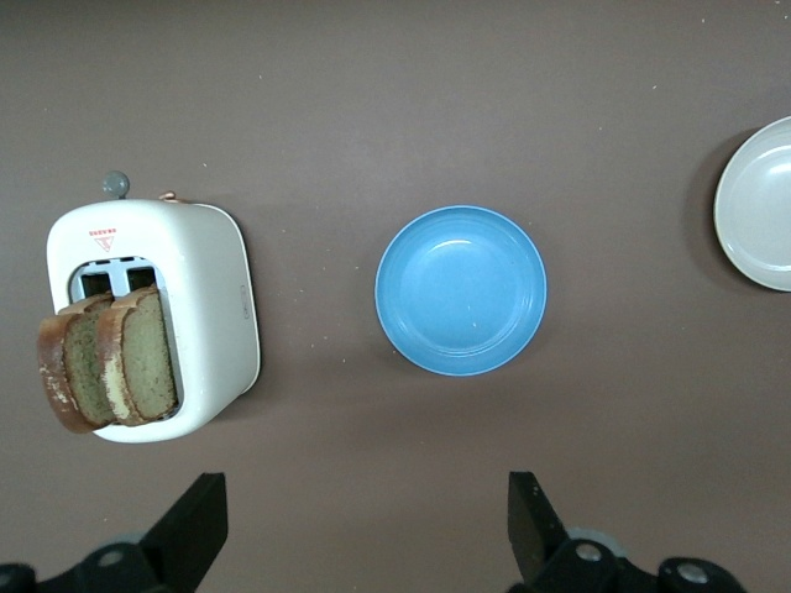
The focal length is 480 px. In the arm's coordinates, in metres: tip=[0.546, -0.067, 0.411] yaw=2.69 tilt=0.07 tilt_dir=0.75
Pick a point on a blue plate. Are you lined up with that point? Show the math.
Blue plate: at (460, 290)
Spot straight below the gripper: (400, 299)
Offset right in the image ~ 0.071 m
Offset up in the image ~ 0.009 m
Image right, in the arm's axes = (cos(yaw), sin(yaw)) = (cos(2.69), sin(2.69)) = (-0.900, 0.436)
Image up, in the arm's axes = (-sin(yaw), cos(yaw)) = (-0.436, -0.900)
Move = offset right * image right + offset up * image up = 0.071 * (-0.900, 0.436) + 0.009 * (-0.436, -0.900) = (-0.068, 0.023) m
New position = tip + move = (0.546, -0.067) + (-0.068, 0.023) = (0.478, -0.044) m
Length of the move = sqrt((-0.068)**2 + 0.023**2) = 0.072 m
Lined up (within 0.02 m)? 0.072 >= 0.02, so no
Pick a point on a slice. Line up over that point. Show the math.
Slice: at (69, 370)
Spot straight below the gripper: (400, 299)
Offset right in the image ~ -0.248 m
Offset up in the image ~ -0.017 m
Image right, in the arm's axes = (cos(yaw), sin(yaw)) = (cos(2.69), sin(2.69)) = (-0.900, 0.436)
Image up, in the arm's axes = (-sin(yaw), cos(yaw)) = (-0.436, -0.900)
Move = offset right * image right + offset up * image up = -0.248 * (-0.900, 0.436) + (-0.017) * (-0.436, -0.900) = (0.231, -0.093) m
New position = tip + move = (0.546, -0.067) + (0.231, -0.093) = (0.777, -0.160) m
Length of the move = sqrt(0.231**2 + (-0.093)**2) = 0.249 m
Lined up before the move (within 0.02 m)? 0.249 >= 0.02, so no
